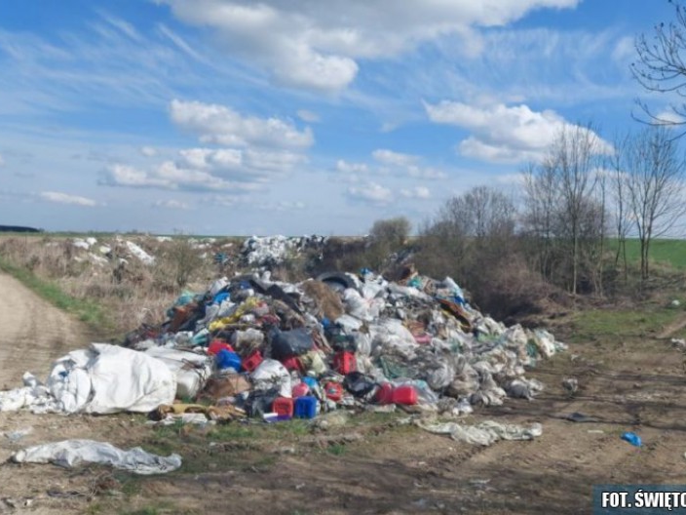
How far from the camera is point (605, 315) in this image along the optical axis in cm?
2258

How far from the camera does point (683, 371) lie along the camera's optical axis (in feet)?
42.8

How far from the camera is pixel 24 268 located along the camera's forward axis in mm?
30514

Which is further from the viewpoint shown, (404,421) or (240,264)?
(240,264)

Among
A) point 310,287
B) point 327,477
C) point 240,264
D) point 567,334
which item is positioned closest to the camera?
point 327,477

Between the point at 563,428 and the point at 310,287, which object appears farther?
the point at 310,287

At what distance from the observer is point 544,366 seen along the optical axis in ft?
45.6

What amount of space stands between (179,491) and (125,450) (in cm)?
151

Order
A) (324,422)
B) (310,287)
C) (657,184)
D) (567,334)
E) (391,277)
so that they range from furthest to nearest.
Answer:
(657,184)
(391,277)
(567,334)
(310,287)
(324,422)

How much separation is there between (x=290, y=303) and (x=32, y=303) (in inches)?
413

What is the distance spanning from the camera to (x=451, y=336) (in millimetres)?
14615

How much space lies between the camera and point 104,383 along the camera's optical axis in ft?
29.5

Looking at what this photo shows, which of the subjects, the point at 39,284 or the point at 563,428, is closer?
the point at 563,428

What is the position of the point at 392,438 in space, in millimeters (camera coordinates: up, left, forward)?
(-2005, -547, 7955)

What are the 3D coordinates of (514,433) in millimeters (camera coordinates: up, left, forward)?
(-2023, -1968, 8205)

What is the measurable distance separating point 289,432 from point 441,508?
284 centimetres

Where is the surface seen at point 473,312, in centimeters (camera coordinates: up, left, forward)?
(-136, -320, 1759)

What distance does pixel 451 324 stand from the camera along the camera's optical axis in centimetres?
1569

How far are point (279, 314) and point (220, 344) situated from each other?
1.55 meters

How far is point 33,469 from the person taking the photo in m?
6.42

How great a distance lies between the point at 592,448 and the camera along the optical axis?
25.5ft

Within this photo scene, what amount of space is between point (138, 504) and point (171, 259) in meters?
23.6

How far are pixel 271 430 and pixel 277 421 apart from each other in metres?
0.46
